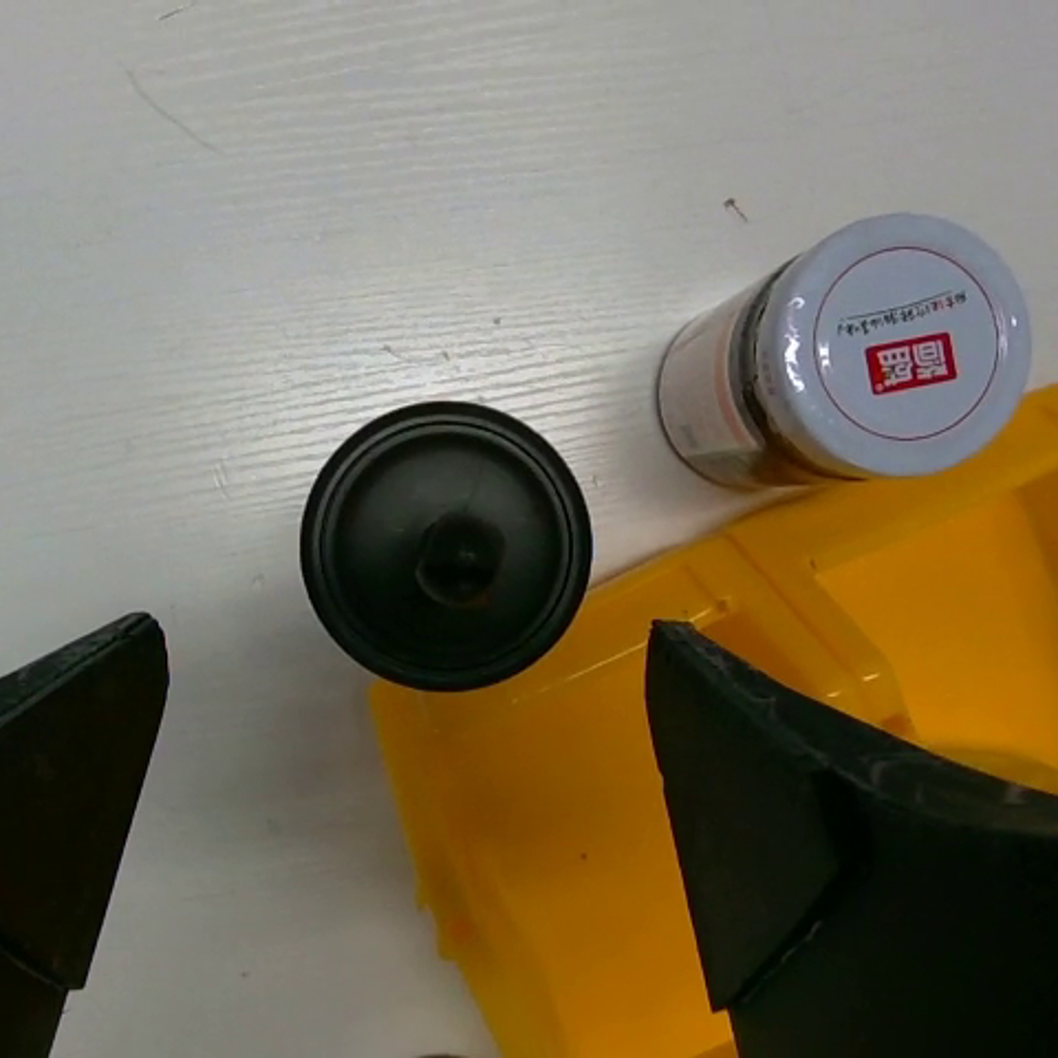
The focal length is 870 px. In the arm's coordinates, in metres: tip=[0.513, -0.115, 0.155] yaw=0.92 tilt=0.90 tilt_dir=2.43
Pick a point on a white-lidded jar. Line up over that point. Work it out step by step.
White-lidded jar: at (878, 358)
Going straight down, the gripper lands at: (398, 620)
Gap right in the picture ≈ 0.110 m
Gap up in the picture ≈ 0.059 m
Picture right, in the arm's axes = (cos(yaw), sin(yaw)) = (cos(0.92), sin(0.92)) = (0.606, 0.796)
Picture up, in the arm's axes = (-sin(yaw), cos(yaw)) = (-0.796, 0.606)
Move = gap right * picture right + gap up * picture up = 0.110 * (0.606, 0.796) + 0.059 * (-0.796, 0.606) = (0.020, 0.123) m
Target = tip + move = (0.513, -0.115) + (0.020, 0.123) = (0.533, 0.008) m
Distance to move = sqrt(0.020^2 + 0.123^2) = 0.125 m
Lined up before moving (within 0.02 m)? 0.125 >= 0.02, so no
